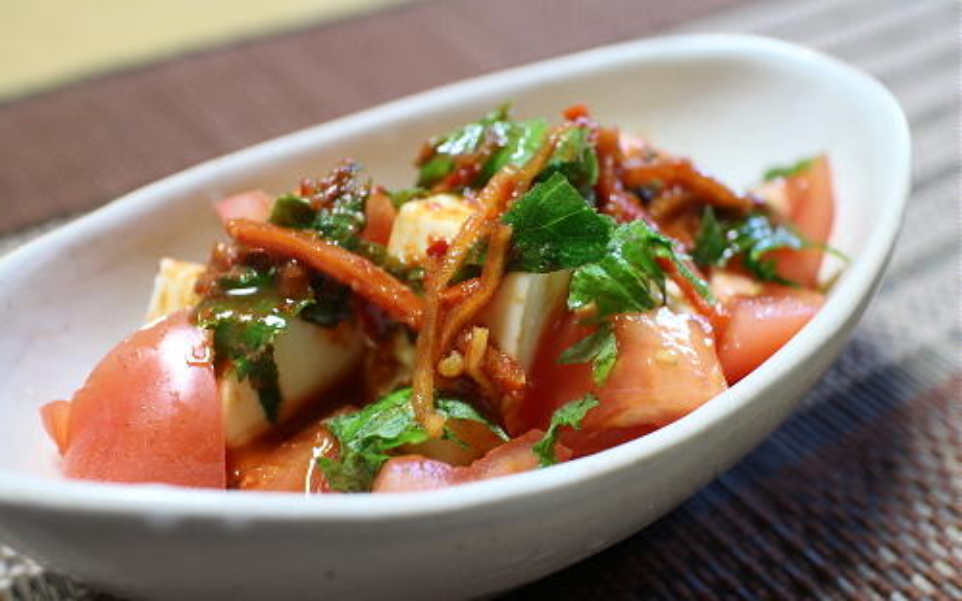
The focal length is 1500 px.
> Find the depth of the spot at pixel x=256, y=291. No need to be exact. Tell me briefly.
The spot at pixel x=256, y=291 sits 29 centimetres from the camera.
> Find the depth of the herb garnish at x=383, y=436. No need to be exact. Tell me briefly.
The herb garnish at x=383, y=436 sits 27 centimetres from the camera.
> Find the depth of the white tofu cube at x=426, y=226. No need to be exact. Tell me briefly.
The white tofu cube at x=426, y=226 sits 29 centimetres from the camera.
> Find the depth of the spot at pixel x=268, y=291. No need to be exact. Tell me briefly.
The spot at pixel x=268, y=291 sits 29 centimetres from the camera.
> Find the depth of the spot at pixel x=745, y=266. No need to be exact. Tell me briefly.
The spot at pixel x=745, y=266 sits 33 centimetres from the camera.
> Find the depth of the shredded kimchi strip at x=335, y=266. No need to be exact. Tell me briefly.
The shredded kimchi strip at x=335, y=266 sits 29 centimetres from the camera.
